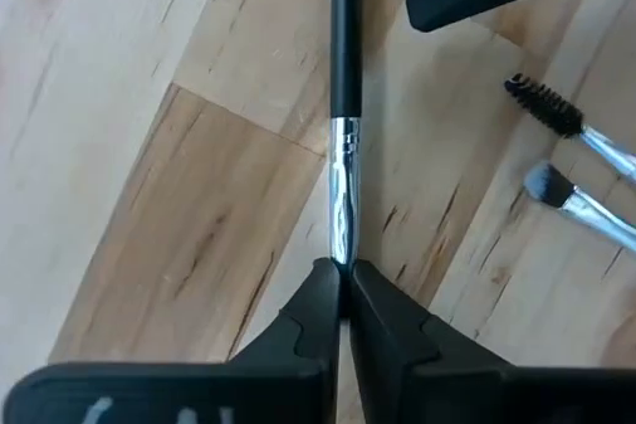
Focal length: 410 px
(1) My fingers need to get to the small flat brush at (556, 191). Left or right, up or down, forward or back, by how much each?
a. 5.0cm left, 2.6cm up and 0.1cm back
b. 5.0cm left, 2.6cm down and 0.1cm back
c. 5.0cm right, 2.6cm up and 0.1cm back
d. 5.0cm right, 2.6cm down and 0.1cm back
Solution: c
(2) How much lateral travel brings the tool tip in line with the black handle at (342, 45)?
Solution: 0.4cm left
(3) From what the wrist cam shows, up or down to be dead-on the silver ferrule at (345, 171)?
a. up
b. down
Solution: a
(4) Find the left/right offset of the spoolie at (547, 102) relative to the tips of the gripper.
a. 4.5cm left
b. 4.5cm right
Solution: b
